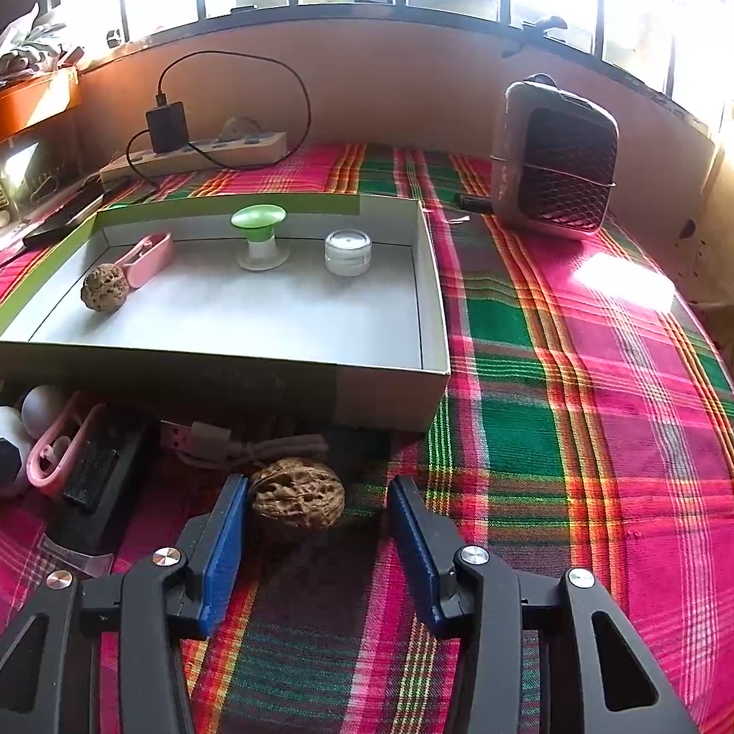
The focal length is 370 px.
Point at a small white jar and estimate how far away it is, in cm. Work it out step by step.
Position in the image: (346, 248)
Opposite edges: (325, 253), (371, 253)
Size in the image = 371 − 325 = 46 px
Actual size ≈ 2.6 cm
Distance = focal length × actual size / size in the image = 370 × 2.6 / 46 = 20.9 cm
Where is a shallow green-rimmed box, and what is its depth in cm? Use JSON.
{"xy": [212, 341], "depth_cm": 18.0}
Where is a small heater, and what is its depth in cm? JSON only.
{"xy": [555, 144], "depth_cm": 19.1}
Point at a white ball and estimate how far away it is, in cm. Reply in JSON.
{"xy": [43, 403], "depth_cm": 13.3}
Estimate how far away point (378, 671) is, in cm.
9.0
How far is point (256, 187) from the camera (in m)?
0.322
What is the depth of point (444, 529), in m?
0.087
